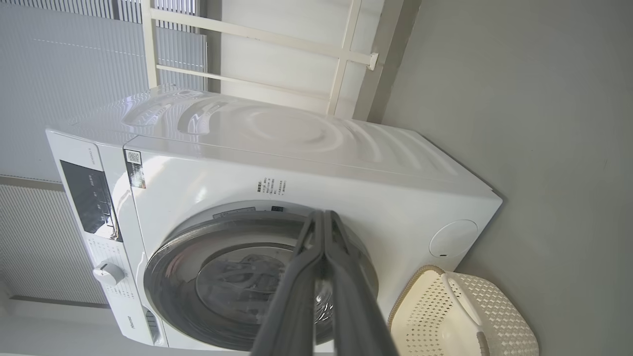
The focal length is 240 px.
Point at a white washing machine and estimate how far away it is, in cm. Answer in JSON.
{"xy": [199, 171], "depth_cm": 35.8}
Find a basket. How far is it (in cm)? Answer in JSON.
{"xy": [429, 324], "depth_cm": 55.7}
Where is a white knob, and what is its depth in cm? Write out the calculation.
Position in the image: (109, 273)
Endpoints: (100, 264), (116, 284)
Size in pixels = √((116 - 100)² + (284 - 264)²) = 26 px
Real size ≈ 5.2 cm
Depth = focal length × real size / size in pixels = 240 × 5.2 / 26 = 48.0 cm
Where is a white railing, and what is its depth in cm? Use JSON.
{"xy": [152, 14], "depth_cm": 83.7}
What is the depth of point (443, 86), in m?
0.665
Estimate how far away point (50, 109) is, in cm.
107.5
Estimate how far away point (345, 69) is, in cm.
105.4
